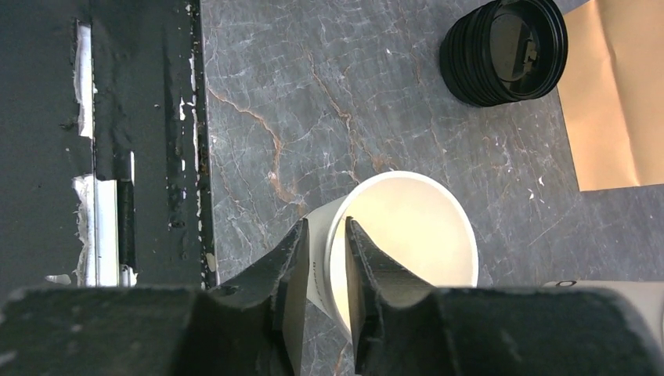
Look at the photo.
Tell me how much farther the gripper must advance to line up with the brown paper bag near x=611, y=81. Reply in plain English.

23.8 centimeters from the fingertips.

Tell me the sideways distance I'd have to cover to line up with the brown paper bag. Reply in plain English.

Close to 30.6 centimeters to the right.

